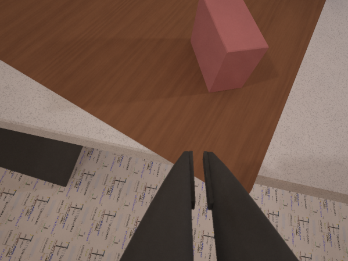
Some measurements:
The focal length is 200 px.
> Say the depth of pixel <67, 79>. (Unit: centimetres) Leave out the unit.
20.5
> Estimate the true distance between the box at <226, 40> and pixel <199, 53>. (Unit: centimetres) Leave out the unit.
5.6
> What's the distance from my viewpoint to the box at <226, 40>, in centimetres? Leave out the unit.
16.4
